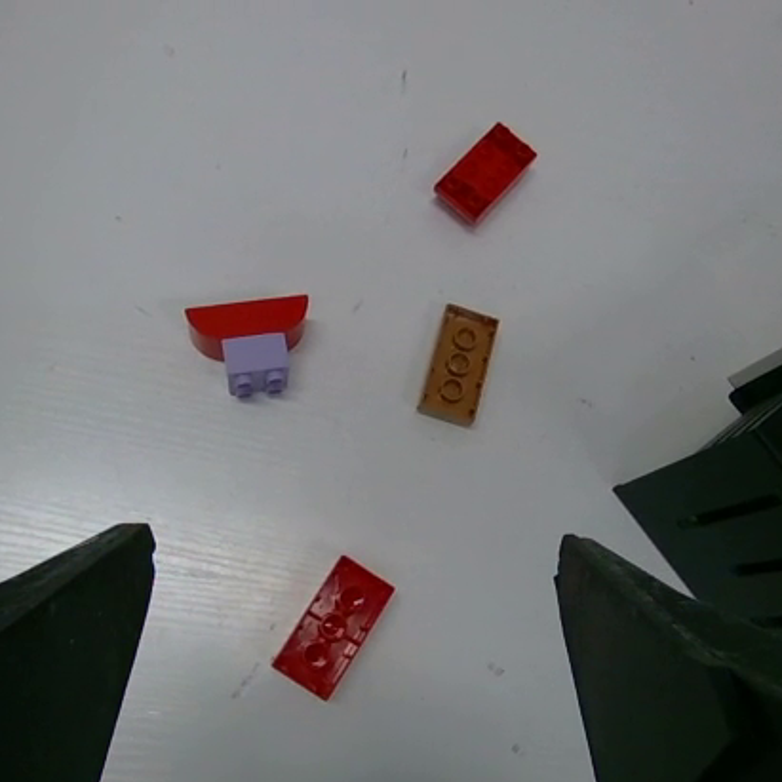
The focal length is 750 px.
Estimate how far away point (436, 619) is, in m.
0.391
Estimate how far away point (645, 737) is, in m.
0.099
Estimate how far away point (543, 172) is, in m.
0.463
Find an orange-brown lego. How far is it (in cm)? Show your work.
Position in the image: (467, 332)
Edge pixels: (431, 358), (487, 372)
Apparent size = sqrt((487 - 431)^2 + (372 - 358)^2) = 58 px
True size ≈ 3.2 cm
Distance from the camera = focal length * true size / apparent size = 750 * 3.2 / 58 = 41.4 cm
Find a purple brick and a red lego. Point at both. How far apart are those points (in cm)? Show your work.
Purple brick: at (255, 360), depth ≈ 37.4 cm
Red lego: at (339, 617), depth ≈ 36.3 cm
Gap in the image plane ≈ 13.3 cm
Depth gap = 37.4 - 36.3 = 1.1 cm
Straight-line distance = sqrt(gap in the image plane^2 + depth gap^2) = sqrt(13.3^2 + 1.1^2) = 13.3 cm
